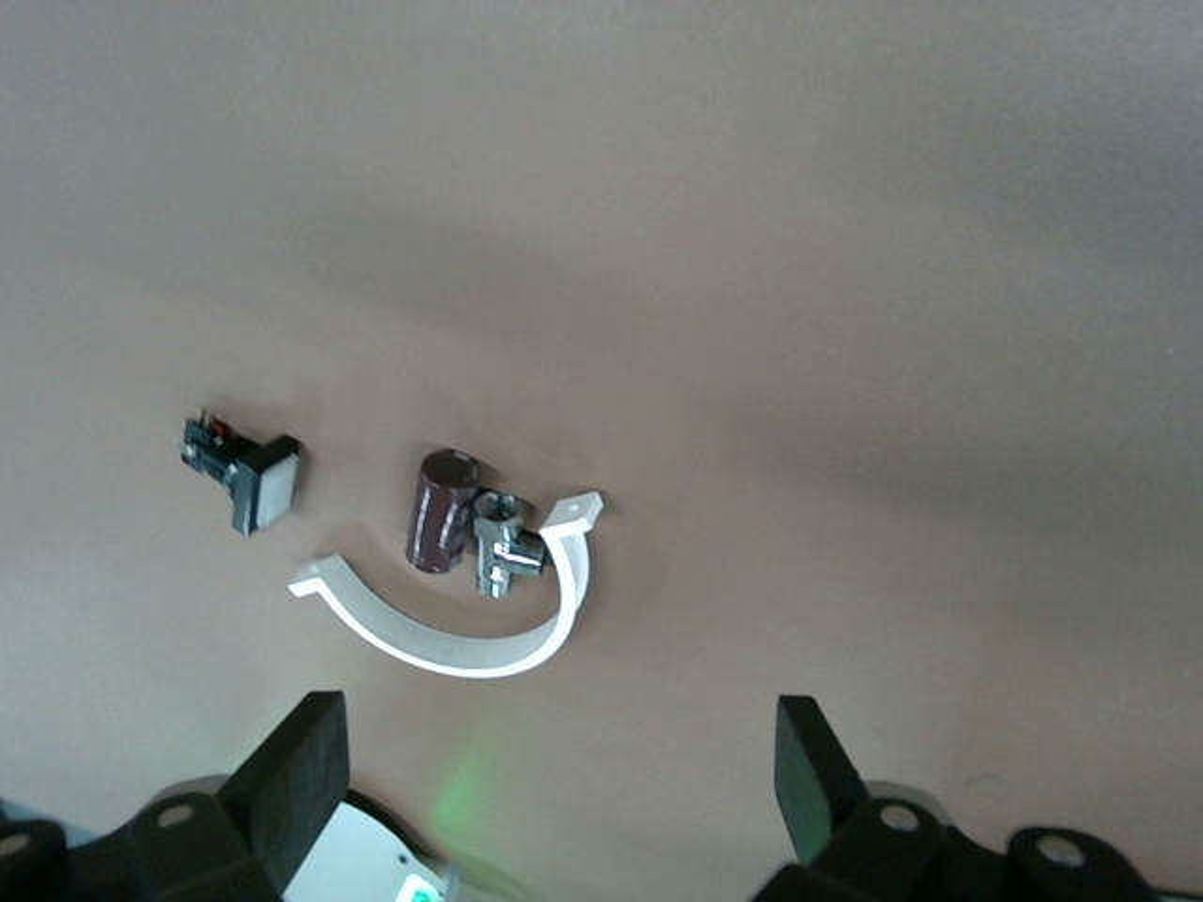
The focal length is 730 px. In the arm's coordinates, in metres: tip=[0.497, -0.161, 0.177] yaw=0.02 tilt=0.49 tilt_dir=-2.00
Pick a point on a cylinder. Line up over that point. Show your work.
Cylinder: at (448, 478)
Going straight down, the gripper lands at: (676, 393)
Gap right in the image: about -0.106 m
Gap up in the image: about -0.046 m
Image right, in the arm's axes = (cos(yaw), sin(yaw)) = (cos(0.02), sin(0.02)) = (1.000, 0.020)
Image up, in the arm's axes = (-sin(yaw), cos(yaw)) = (-0.020, 1.000)
Move = gap right * image right + gap up * image up = -0.106 * (1.000, 0.020) + (-0.046) * (-0.020, 1.000) = (-0.105, -0.048) m
Target = tip + move = (0.497, -0.161) + (-0.105, -0.048) = (0.392, -0.209) m
Length of the move = sqrt((-0.105)^2 + (-0.048)^2) = 0.115 m
Lined up already (within 0.02 m)? 0.115 >= 0.02, so no
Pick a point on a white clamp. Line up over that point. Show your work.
White clamp: at (403, 637)
Going straight down, the gripper lands at: (676, 393)
Gap right in the image: about -0.155 m
Gap up in the image: about -0.169 m
Image right, in the arm's axes = (cos(yaw), sin(yaw)) = (cos(0.02), sin(0.02)) = (1.000, 0.020)
Image up, in the arm's axes = (-sin(yaw), cos(yaw)) = (-0.020, 1.000)
Move = gap right * image right + gap up * image up = -0.155 * (1.000, 0.020) + (-0.169) * (-0.020, 1.000) = (-0.152, -0.172) m
Target = tip + move = (0.497, -0.161) + (-0.152, -0.172) = (0.345, -0.333) m
Length of the move = sqrt((-0.152)^2 + (-0.172)^2) = 0.230 m
Lined up already (within 0.02 m)? 0.230 >= 0.02, so no
